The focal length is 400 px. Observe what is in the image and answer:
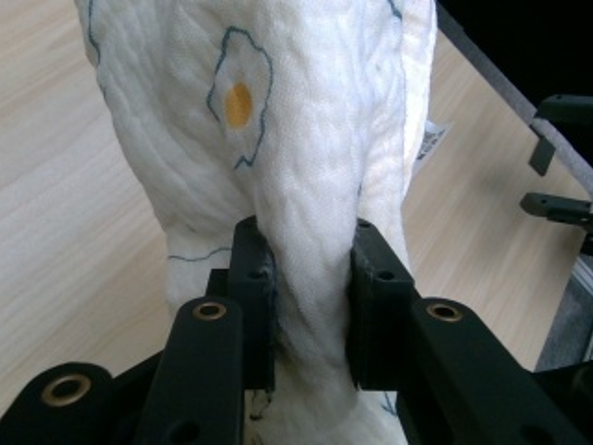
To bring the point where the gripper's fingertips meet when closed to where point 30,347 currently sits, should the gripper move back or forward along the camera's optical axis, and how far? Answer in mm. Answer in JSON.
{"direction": "forward", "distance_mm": 83}

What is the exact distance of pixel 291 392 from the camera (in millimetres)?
93

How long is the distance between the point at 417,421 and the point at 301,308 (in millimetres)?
30

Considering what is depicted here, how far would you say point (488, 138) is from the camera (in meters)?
0.407

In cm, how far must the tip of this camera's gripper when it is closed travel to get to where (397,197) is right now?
3.0

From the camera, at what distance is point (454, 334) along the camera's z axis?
0.067 metres

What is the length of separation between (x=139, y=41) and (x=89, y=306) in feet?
0.553

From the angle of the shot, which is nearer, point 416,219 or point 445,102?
point 416,219

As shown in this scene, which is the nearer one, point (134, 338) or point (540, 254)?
point (134, 338)

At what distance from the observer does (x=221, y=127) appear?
0.303 ft

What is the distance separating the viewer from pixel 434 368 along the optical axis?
0.207ft

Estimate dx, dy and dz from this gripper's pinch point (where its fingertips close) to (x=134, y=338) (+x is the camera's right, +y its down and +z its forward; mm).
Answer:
(-93, 59, 106)

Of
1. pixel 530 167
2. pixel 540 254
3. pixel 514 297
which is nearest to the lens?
pixel 514 297

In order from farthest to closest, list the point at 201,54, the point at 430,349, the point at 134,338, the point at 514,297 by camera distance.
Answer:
the point at 514,297 → the point at 134,338 → the point at 201,54 → the point at 430,349

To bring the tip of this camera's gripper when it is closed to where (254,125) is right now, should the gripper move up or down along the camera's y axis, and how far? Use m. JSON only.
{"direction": "up", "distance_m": 0.027}

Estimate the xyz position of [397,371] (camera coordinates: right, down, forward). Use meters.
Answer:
(0.020, 0.030, 0.081)

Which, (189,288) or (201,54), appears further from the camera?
(189,288)

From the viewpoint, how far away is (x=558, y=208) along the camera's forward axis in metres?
0.299

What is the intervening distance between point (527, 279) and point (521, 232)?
4.4cm

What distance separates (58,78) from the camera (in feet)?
0.781

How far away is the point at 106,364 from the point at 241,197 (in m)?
0.162

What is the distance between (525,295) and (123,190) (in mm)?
343

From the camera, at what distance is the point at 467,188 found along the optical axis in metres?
0.373

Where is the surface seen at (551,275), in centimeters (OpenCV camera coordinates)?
(23.5, 4.9, 39.0)

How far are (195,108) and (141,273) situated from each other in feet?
0.533

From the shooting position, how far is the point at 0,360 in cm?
18.9

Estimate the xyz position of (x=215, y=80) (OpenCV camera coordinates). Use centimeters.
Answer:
(-1.8, -3.2, 8.8)
